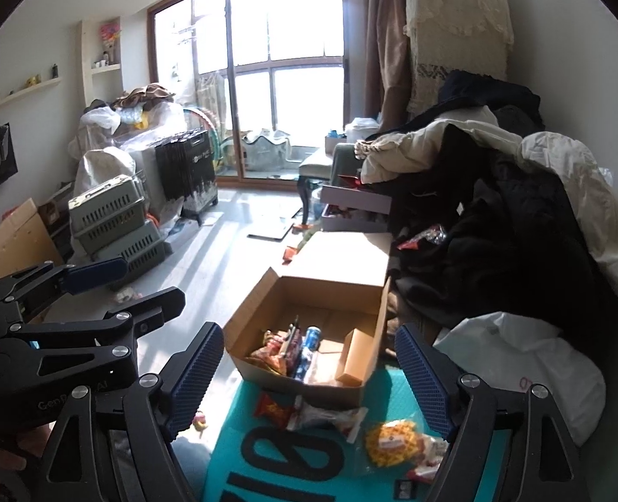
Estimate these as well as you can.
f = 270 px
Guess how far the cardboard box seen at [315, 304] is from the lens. Roughly 60.6 cm.
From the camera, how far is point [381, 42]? Roughly 114.1 cm.
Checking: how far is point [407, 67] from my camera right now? Roughly 105.6 cm.
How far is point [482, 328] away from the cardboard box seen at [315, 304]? Roughly 37.0 cm.
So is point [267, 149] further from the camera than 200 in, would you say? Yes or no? No.
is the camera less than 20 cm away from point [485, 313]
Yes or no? No.
